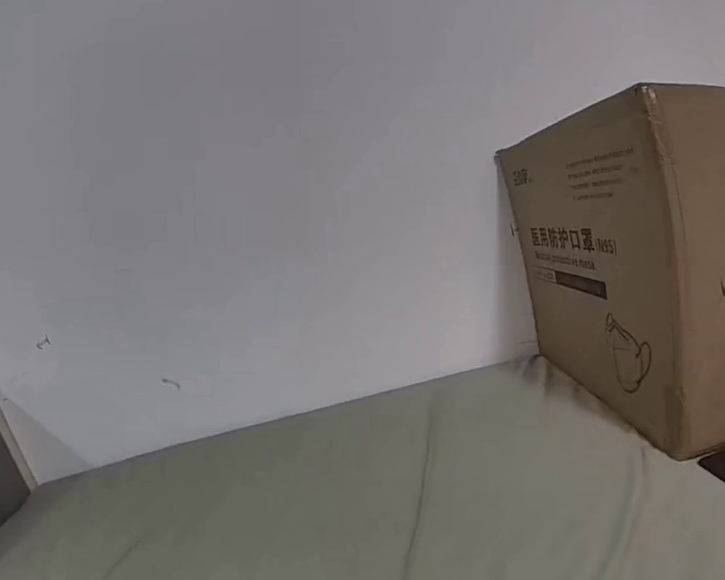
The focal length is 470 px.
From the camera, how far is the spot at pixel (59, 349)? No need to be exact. 110 centimeters
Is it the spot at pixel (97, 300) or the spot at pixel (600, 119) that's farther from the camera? the spot at pixel (97, 300)
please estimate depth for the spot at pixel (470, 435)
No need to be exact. 78 centimeters
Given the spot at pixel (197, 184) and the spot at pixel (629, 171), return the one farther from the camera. the spot at pixel (197, 184)
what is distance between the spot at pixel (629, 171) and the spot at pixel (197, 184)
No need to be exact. 89 centimeters
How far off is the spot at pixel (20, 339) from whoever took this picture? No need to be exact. 109 centimeters
